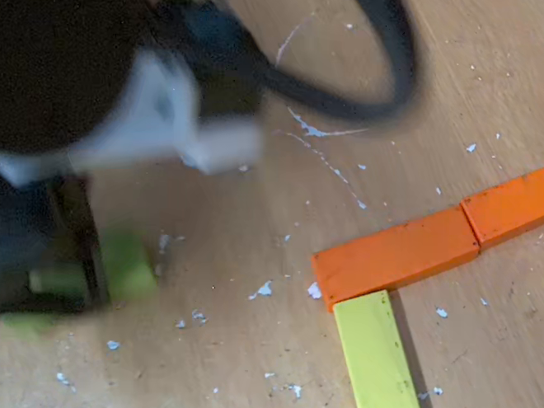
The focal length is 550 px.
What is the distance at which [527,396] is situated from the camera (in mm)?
267

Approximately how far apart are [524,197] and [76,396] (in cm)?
24.9

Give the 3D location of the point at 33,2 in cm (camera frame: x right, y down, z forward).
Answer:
(-3.9, -3.3, 12.7)

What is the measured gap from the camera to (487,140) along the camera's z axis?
34.3 cm

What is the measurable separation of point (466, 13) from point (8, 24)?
1.113 ft

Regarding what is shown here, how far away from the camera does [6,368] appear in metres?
0.318

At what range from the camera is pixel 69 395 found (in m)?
0.307

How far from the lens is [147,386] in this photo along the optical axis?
303 millimetres

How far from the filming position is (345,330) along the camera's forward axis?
0.286 meters

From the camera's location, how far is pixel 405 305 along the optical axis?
30.1cm

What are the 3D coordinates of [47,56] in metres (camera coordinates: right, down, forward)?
(-0.039, -0.026, 0.131)

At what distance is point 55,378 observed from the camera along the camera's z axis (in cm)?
31.2

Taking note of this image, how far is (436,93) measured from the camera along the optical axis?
1.198 feet

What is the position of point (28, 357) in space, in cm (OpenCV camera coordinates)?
(-10.7, 6.9, 31.9)
